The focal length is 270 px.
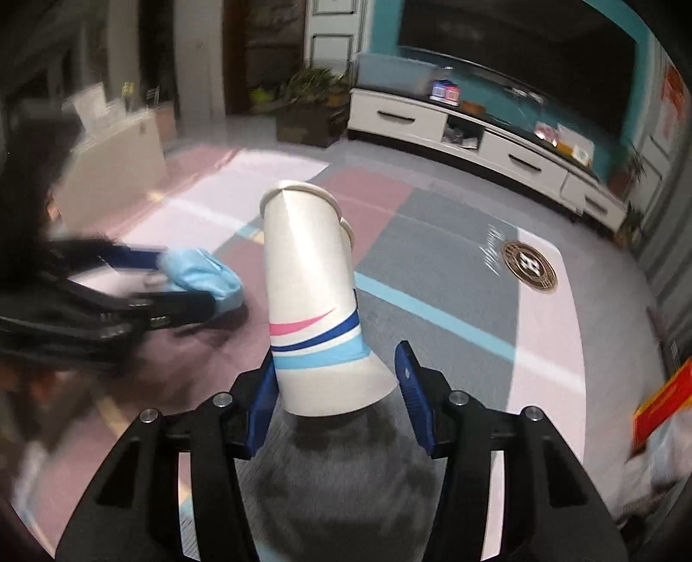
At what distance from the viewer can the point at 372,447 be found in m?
0.131

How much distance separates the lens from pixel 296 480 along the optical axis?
11.4cm

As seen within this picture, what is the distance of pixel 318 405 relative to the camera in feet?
0.286

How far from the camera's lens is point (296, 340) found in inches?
3.59

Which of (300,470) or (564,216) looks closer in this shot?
(300,470)

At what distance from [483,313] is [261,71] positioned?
3.402 m

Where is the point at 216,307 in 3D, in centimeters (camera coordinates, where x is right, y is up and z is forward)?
(-7.3, -1.5, 14.2)

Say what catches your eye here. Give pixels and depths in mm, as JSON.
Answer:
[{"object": "white paper cup", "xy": [312, 303], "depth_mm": 93}]

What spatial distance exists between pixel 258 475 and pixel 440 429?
11.1 cm

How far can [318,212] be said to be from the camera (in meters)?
0.105

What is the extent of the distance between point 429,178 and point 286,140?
0.923 meters

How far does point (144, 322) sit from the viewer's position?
93 mm

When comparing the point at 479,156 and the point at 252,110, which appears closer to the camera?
the point at 479,156

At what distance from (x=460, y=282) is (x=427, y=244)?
0.178 ft

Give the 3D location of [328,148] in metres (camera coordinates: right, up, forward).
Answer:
(-0.090, 0.815, 1.495)

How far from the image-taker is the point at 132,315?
87mm

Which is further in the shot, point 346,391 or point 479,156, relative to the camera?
point 479,156

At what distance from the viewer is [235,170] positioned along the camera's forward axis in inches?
13.34
